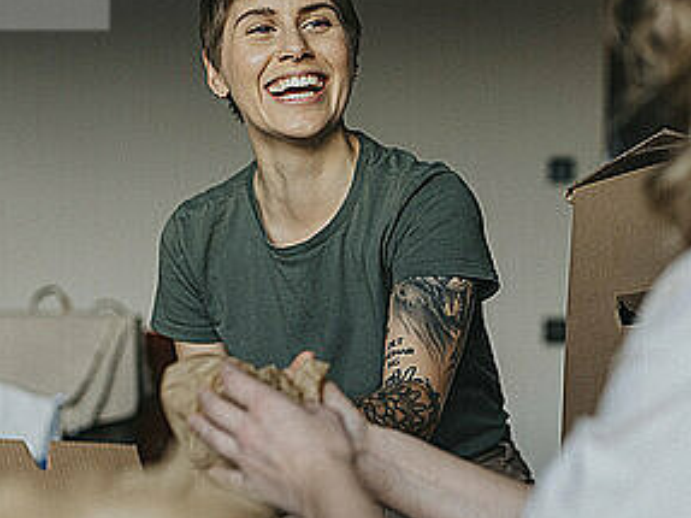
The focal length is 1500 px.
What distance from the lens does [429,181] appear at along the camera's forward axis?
71.2 inches

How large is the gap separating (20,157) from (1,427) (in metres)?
2.20

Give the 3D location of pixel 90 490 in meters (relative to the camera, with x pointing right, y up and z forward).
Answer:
(-0.09, -0.08, 0.53)

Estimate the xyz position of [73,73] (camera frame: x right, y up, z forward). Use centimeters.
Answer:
(-92, 63, 524)

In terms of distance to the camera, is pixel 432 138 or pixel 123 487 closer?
pixel 123 487

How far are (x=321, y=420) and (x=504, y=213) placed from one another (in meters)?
4.03

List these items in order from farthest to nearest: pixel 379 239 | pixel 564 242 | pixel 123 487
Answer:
1. pixel 564 242
2. pixel 379 239
3. pixel 123 487

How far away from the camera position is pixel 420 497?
93 centimetres

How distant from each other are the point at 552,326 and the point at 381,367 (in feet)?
10.1

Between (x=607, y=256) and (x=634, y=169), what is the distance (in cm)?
10

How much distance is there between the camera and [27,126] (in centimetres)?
526

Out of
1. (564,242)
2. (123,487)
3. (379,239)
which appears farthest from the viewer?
(564,242)

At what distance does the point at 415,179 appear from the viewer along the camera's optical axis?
1.82 m

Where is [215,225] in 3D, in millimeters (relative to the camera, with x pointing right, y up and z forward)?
(-167, 43, 1963)

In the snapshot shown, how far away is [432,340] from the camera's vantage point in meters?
1.64

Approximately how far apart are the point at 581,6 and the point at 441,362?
3396 mm

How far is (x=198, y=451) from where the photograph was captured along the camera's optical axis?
87cm

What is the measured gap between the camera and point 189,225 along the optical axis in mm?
1969

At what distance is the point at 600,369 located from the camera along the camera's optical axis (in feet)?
5.28

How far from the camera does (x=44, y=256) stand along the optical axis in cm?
522

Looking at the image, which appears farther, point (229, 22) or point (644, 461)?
point (229, 22)

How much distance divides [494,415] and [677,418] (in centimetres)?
118
